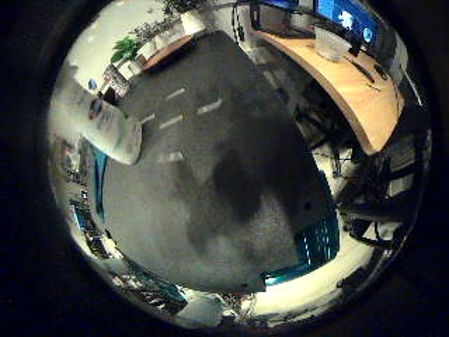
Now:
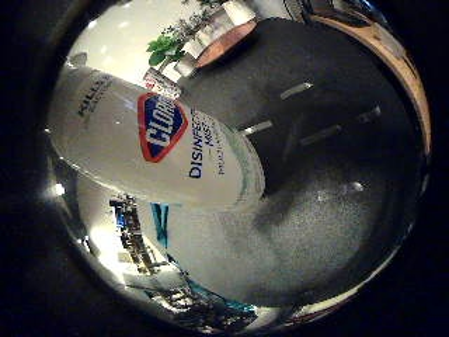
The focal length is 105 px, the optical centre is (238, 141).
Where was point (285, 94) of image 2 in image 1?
[170, 96]
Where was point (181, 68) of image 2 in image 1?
[132, 67]
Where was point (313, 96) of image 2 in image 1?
[182, 97]
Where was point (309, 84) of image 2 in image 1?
[183, 89]
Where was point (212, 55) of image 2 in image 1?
[157, 59]
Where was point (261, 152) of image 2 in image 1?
[144, 133]
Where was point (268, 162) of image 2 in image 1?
[145, 139]
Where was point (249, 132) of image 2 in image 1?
[144, 121]
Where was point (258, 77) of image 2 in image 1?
[166, 84]
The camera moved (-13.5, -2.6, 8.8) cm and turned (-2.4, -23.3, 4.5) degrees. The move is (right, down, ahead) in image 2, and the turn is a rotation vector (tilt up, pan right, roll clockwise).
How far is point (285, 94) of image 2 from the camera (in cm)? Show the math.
In image 1: (170, 96)
Lens distortion: too large to triangulate
Estimated depth ≈ 13.5 cm
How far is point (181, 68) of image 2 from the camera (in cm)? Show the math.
In image 1: (132, 67)
Lens distortion: too large to triangulate
Estimated depth ≈ 33.8 cm
